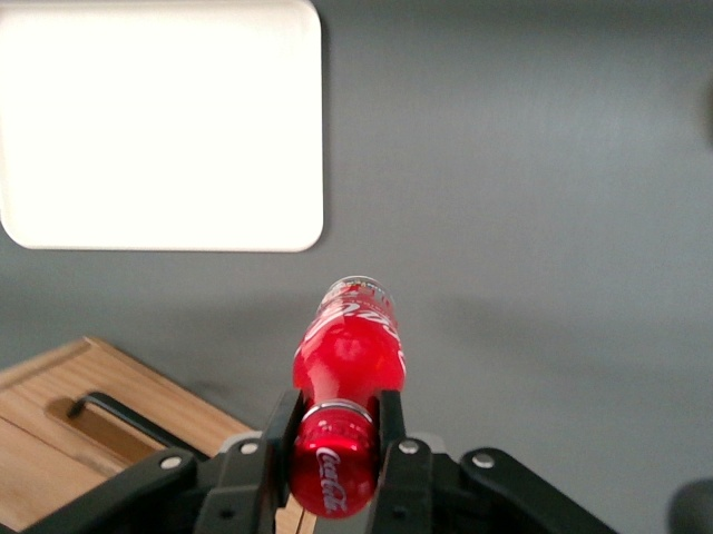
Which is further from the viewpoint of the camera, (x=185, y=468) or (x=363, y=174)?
(x=363, y=174)

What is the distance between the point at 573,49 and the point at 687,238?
24.6 centimetres

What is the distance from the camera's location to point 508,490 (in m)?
0.090

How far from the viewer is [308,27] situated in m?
0.453

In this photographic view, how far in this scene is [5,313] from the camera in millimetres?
520

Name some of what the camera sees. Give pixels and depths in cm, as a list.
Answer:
- cream-white tray (160, 121): 47.5 cm
- bottle (348, 357): 16.1 cm

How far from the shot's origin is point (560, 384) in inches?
20.12

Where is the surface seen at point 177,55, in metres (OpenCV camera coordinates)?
(-0.200, -0.232, 0.462)

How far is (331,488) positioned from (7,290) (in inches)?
22.75

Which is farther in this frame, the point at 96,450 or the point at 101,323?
the point at 101,323

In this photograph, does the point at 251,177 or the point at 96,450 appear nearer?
the point at 96,450

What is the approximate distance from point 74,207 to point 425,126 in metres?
0.413

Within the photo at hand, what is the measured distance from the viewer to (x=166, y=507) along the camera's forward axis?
97 millimetres

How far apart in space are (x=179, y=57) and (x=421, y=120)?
272 mm

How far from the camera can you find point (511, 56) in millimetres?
452

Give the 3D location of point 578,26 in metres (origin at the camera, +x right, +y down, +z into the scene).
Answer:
(0.228, -0.254, 0.446)

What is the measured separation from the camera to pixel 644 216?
1.560 ft

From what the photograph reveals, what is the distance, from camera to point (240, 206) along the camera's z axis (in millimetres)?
487
